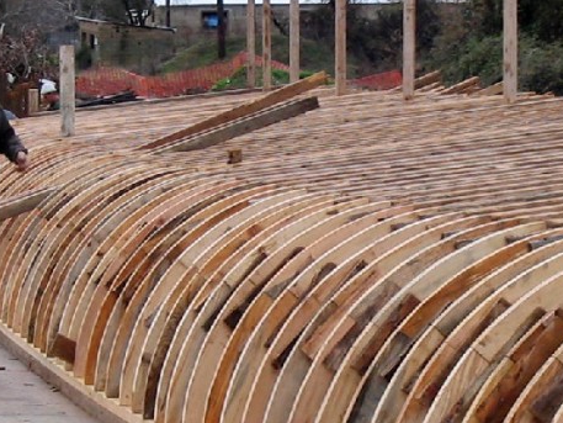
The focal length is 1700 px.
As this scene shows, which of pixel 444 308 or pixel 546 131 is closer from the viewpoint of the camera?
pixel 444 308

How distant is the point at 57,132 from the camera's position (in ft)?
51.1

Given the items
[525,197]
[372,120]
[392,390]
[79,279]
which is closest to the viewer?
[392,390]

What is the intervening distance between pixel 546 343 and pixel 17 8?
4858 cm

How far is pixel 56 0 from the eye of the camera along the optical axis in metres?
56.4

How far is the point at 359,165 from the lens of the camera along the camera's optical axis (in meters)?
9.55

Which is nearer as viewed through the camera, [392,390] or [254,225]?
[392,390]

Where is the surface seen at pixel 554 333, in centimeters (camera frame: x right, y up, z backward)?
(87, -39, -540)

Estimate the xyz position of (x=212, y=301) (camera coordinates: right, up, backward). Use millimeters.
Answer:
(-309, -403, -7627)

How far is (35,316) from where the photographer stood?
997cm

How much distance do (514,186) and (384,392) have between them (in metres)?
2.21

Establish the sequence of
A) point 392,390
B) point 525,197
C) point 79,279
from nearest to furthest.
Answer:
point 392,390
point 525,197
point 79,279

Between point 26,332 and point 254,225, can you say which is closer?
point 254,225

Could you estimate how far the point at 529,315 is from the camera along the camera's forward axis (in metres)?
5.54

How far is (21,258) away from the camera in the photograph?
11.0 metres

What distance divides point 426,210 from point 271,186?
1.81 m

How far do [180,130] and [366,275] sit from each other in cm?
659

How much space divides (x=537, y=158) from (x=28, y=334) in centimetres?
315

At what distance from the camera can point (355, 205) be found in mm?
7869

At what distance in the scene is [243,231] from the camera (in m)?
8.13

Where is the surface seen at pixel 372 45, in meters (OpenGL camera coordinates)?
(2.36, 4.31, -43.96)

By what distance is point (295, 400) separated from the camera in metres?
6.51

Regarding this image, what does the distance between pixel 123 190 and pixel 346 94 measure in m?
6.85
